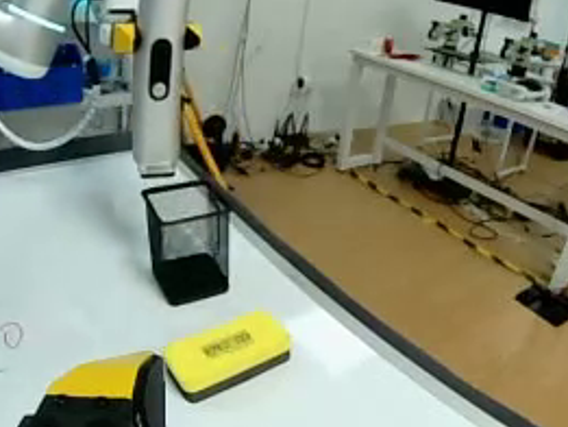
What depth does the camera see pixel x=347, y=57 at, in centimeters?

316.0 cm or so.

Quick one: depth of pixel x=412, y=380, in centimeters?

Approximately 38.5 cm.

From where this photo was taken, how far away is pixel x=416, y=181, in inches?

Its depth is about 108.7 in.

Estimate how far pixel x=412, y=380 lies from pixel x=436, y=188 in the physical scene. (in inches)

Somewhere around 97.4 in.

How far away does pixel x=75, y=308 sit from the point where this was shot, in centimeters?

I'd say 43.7 cm.

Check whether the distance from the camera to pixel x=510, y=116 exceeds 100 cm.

Yes

